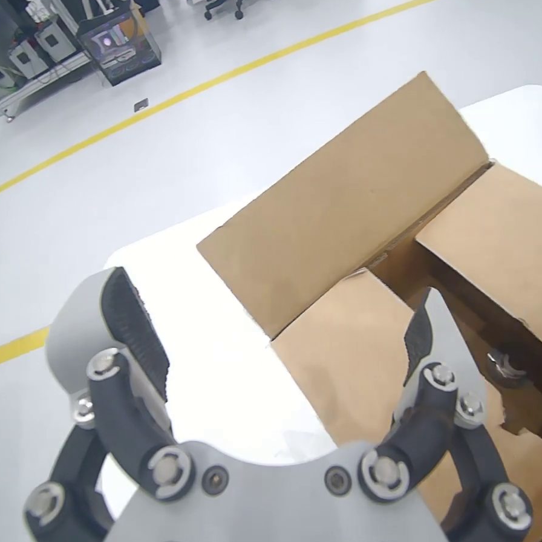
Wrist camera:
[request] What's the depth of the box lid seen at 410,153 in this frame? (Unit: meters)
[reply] Around 0.284 m.
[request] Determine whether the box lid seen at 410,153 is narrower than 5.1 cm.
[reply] no
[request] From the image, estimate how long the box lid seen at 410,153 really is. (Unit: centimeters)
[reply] I'd say 29.2 cm.
